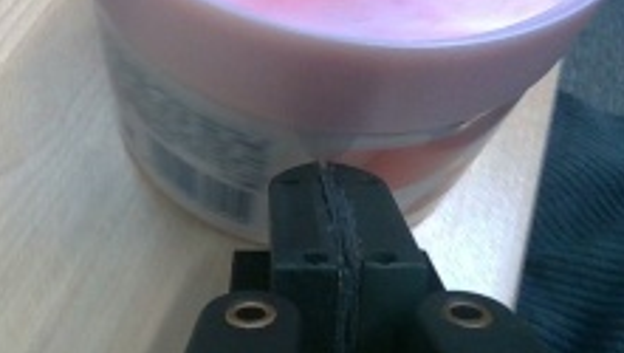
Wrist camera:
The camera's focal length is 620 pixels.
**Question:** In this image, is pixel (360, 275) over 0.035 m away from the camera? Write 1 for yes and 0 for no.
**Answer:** 1

